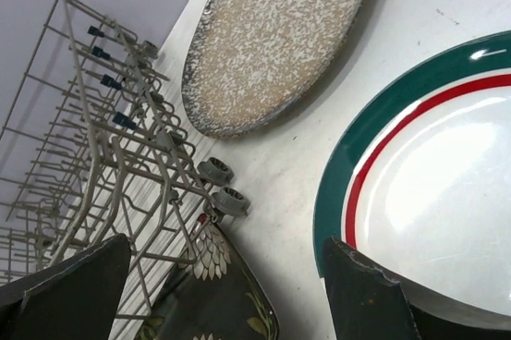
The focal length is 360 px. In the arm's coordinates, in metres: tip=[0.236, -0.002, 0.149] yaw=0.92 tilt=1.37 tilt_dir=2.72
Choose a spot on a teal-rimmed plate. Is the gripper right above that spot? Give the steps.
Teal-rimmed plate: at (428, 188)
Where the gripper would land: (386, 285)
Offset right in the picture ~ 0.039 m
Offset up in the picture ~ 0.055 m
Picture right, in the arm's axes = (cos(yaw), sin(yaw)) = (cos(0.92), sin(0.92)) = (0.606, 0.796)
Picture up, in the arm's axes = (-sin(yaw), cos(yaw)) = (-0.796, 0.606)
Move = offset right * picture right + offset up * picture up = 0.039 * (0.606, 0.796) + 0.055 * (-0.796, 0.606) = (-0.020, 0.064) m
New position = tip + move = (0.236, -0.002) + (-0.020, 0.064) = (0.216, 0.062) m
Length of the move = sqrt((-0.020)**2 + 0.064**2) = 0.067 m
Lined up (within 0.02 m)? 0.067 >= 0.02, so no
